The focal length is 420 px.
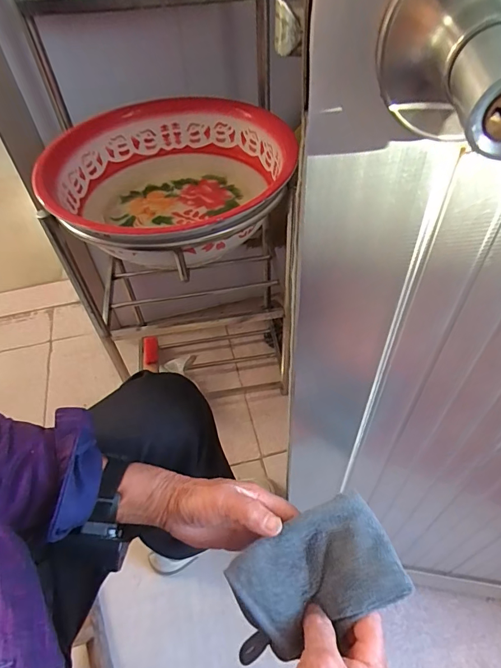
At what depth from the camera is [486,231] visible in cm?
21.1

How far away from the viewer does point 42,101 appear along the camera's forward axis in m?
0.75

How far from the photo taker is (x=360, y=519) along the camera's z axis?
38.9 cm

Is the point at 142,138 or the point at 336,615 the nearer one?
the point at 336,615

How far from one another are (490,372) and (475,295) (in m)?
0.08

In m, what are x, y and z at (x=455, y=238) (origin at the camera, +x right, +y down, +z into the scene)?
(0.107, -0.050, 0.217)

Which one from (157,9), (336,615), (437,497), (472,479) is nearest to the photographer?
(336,615)

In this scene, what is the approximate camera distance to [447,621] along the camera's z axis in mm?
751

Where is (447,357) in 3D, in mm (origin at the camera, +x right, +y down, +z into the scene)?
(136, 16, 288)

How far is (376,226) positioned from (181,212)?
0.52 metres

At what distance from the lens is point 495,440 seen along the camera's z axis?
361 millimetres

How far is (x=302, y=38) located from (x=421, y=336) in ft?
0.62

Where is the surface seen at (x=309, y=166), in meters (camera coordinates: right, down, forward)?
(0.027, -0.077, 0.192)

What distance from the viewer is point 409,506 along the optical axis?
502 mm

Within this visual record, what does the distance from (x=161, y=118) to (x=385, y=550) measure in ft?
2.50

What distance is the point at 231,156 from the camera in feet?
2.54

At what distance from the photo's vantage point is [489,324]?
0.854 ft

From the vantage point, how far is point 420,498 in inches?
18.85

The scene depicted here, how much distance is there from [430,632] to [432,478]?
506 millimetres

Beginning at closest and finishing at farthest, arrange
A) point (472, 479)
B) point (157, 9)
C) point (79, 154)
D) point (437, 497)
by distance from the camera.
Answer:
point (472, 479) → point (437, 497) → point (157, 9) → point (79, 154)

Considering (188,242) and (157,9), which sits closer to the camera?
(188,242)

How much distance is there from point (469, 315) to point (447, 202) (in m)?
0.09

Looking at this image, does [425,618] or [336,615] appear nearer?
[336,615]
